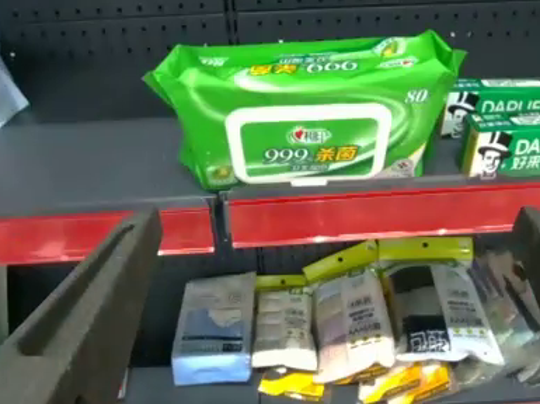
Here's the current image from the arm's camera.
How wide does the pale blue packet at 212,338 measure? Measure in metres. Around 0.117 m across.
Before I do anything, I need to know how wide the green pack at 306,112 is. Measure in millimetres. Maybe 104 mm.
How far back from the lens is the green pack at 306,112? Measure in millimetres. The depth is 314 mm.
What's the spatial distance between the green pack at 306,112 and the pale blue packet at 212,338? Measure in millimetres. About 495 mm, straight-line.
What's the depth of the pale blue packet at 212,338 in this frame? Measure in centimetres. About 72.3 cm.
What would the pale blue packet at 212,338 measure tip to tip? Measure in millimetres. 178 mm or so.
